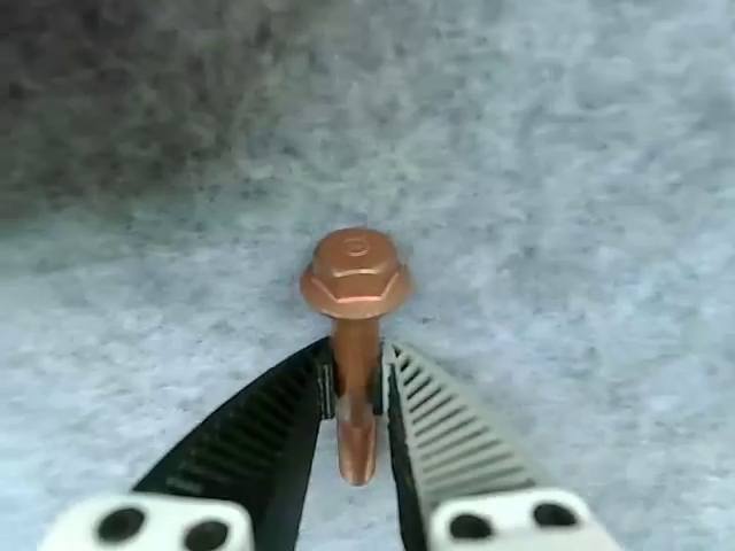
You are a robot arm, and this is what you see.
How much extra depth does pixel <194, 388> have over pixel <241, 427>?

31 mm

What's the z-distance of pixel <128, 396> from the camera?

131 mm

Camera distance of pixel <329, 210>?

92 mm

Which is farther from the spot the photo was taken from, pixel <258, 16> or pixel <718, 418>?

Pixel <718, 418>

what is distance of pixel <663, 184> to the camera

81 mm

